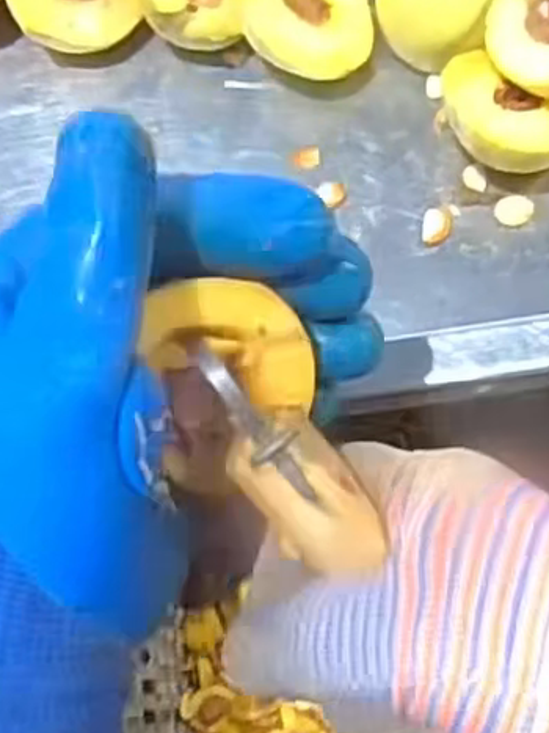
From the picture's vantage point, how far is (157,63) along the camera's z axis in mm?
433

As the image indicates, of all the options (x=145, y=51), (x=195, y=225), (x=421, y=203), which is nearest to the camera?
(x=195, y=225)

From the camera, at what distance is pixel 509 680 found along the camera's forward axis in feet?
0.649

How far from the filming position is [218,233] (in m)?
0.226

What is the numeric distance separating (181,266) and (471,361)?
120 mm

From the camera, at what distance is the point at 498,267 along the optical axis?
0.380 metres

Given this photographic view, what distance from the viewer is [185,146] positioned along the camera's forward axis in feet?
1.376

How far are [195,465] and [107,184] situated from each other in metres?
0.081

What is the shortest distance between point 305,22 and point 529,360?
0.180 metres

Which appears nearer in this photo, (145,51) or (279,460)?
(279,460)

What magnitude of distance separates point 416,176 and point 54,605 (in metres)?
0.251

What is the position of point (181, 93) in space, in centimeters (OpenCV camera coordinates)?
(-4.0, -12.0, 42.8)

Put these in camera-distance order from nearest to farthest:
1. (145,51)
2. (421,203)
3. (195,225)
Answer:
(195,225) < (421,203) < (145,51)

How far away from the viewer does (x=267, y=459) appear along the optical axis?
227 mm

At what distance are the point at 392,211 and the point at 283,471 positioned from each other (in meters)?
0.195

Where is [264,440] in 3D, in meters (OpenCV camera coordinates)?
(-0.002, 0.017, 0.227)

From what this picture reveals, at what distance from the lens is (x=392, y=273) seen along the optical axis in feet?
1.263

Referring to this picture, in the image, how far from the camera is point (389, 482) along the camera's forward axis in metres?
0.236

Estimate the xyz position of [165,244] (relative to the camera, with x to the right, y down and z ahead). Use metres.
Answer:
(-0.025, -0.029, 0.231)

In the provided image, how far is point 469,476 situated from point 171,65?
0.898ft

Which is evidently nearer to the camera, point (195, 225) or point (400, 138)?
point (195, 225)

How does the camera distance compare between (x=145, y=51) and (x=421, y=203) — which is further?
(x=145, y=51)

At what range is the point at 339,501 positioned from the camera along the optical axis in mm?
229
